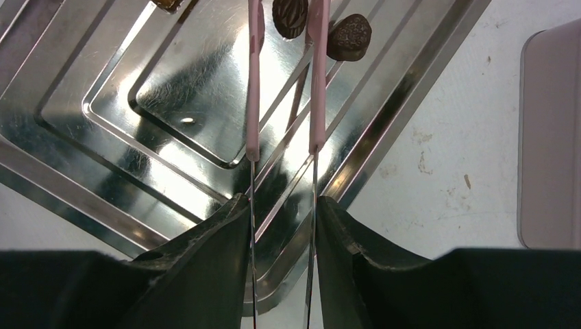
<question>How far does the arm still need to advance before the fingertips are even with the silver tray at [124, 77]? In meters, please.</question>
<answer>Estimated 0.095 m.</answer>
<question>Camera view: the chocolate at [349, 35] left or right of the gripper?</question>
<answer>For the chocolate at [349, 35], it's right.</answer>
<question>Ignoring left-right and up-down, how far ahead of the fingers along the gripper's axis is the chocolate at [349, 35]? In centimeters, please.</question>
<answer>Close to 11.5 cm.</answer>
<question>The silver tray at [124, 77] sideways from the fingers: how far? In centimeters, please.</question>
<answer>About 11.0 cm to the left.</answer>
